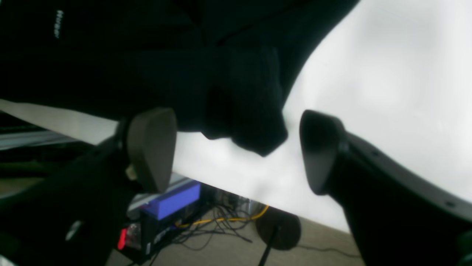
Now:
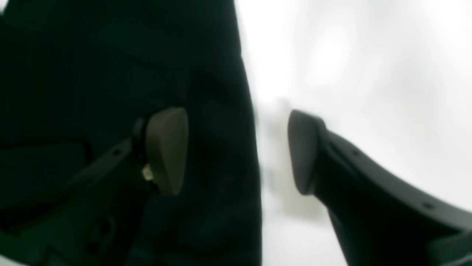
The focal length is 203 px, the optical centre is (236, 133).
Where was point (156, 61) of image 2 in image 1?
out of view
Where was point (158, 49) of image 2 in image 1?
out of view
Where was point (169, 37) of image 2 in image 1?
out of view
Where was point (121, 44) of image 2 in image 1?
out of view
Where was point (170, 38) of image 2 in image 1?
out of view
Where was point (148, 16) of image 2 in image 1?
out of view
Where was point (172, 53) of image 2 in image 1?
out of view
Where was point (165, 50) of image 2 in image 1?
out of view
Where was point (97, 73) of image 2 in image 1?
out of view
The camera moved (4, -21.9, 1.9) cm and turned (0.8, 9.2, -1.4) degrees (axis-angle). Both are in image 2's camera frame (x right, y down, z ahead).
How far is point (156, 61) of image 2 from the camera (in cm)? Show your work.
In image 1: out of view, so can't triangulate
Estimated depth ≈ 13.6 cm
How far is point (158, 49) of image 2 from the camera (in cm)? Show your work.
In image 1: out of view, so can't triangulate
Estimated depth ≈ 13.6 cm
